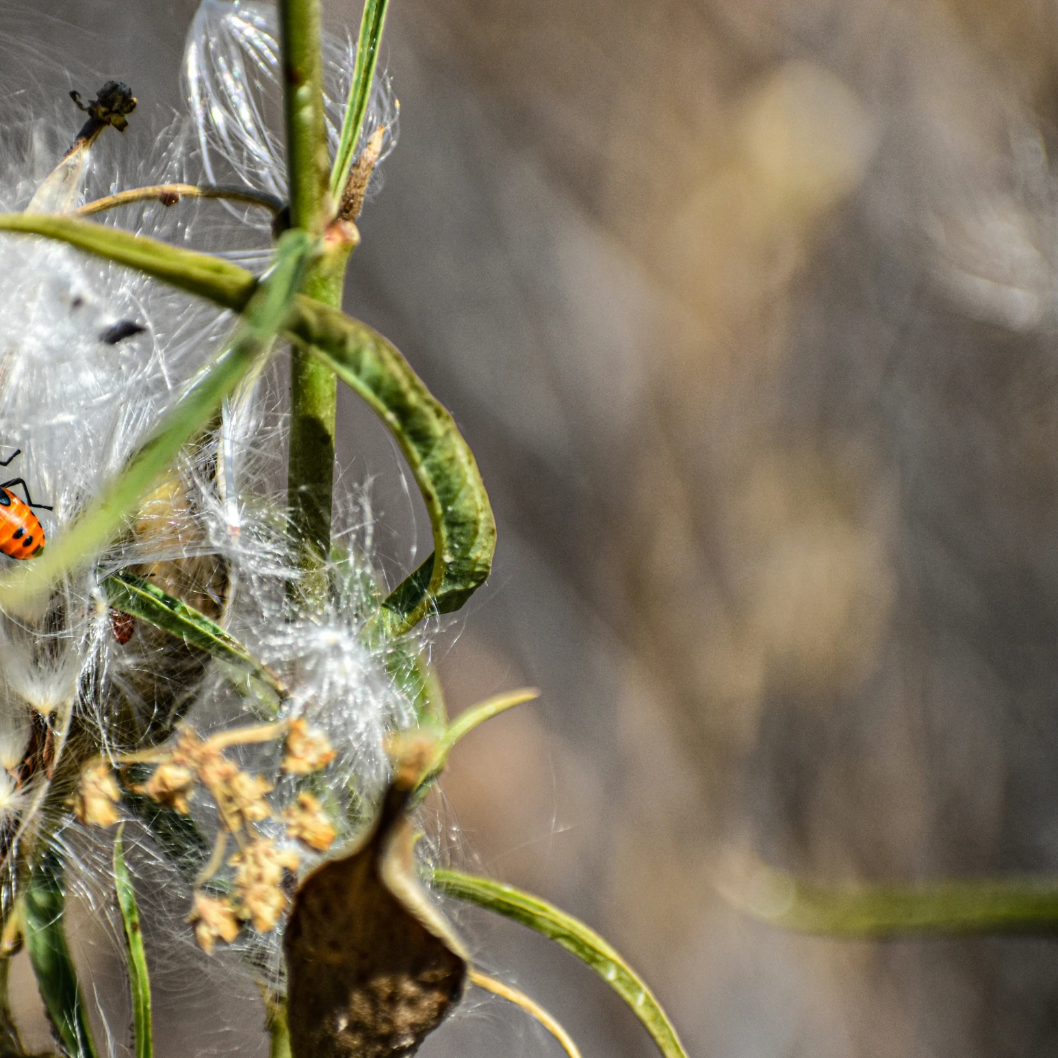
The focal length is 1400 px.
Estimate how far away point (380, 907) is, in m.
0.083
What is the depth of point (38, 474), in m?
0.113
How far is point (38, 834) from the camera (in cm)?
10.9
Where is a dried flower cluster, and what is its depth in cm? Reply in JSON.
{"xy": [235, 818], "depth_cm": 9.5}
